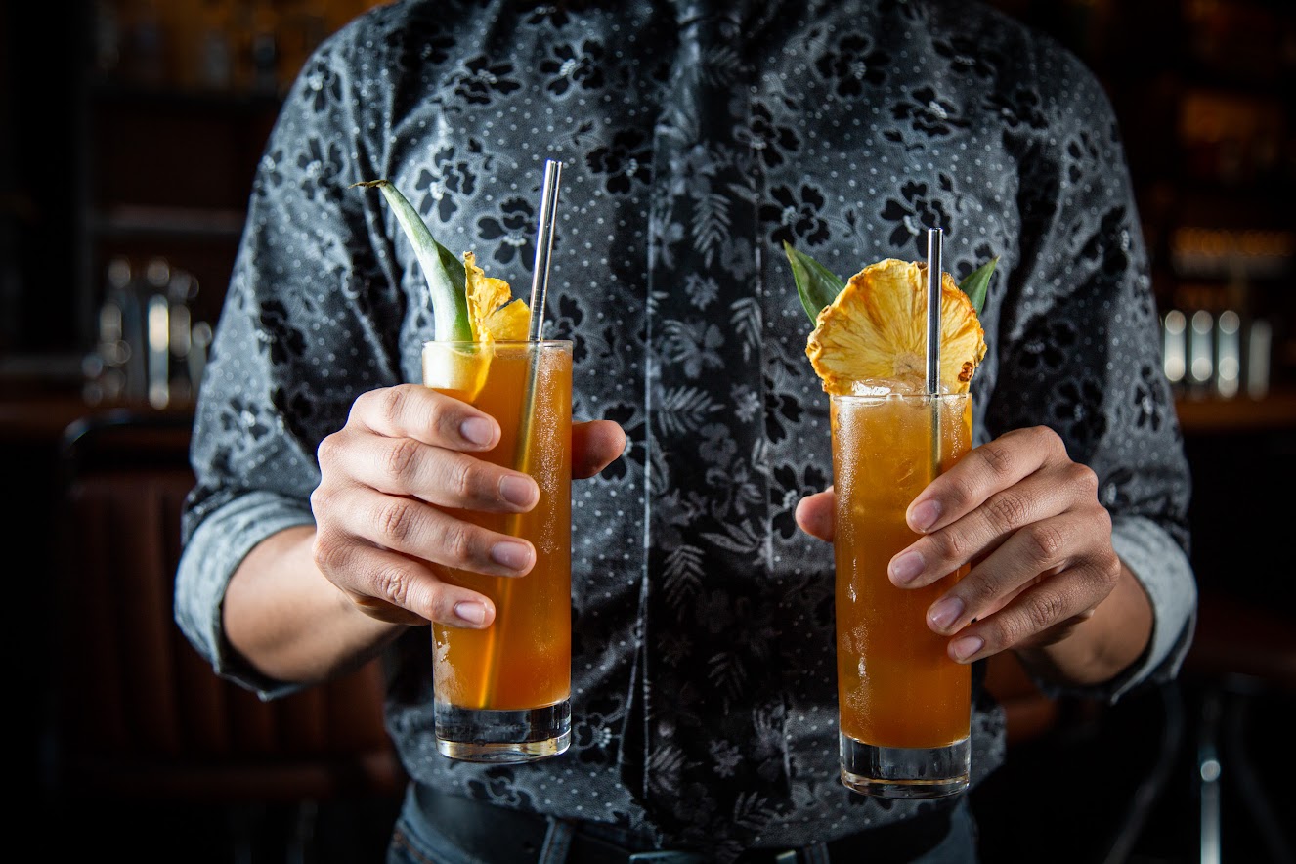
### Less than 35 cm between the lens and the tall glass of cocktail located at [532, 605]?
no

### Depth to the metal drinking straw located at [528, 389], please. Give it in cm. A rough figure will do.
72 cm

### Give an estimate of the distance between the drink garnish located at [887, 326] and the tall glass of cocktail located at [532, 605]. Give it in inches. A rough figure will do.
7 in

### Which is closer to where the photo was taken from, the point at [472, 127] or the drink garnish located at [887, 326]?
the drink garnish located at [887, 326]

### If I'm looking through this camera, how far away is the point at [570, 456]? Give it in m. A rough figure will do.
0.73 m

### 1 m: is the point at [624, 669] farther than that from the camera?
no

